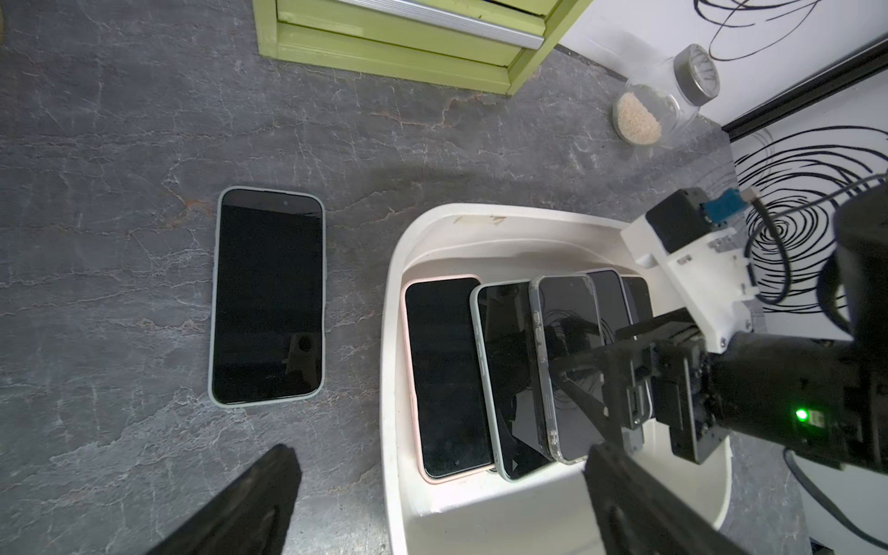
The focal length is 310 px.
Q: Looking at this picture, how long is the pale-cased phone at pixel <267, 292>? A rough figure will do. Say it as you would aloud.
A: One hundred fifty-one millimetres
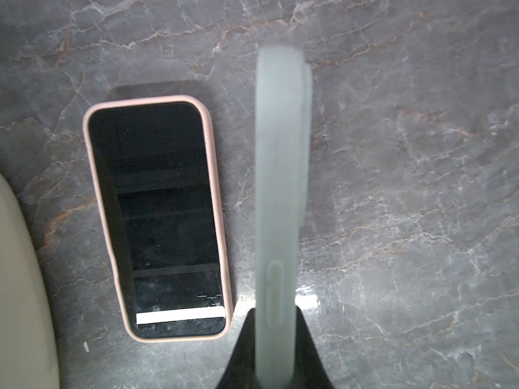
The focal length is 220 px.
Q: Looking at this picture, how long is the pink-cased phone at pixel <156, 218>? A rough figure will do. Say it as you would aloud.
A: One hundred fifty-one millimetres
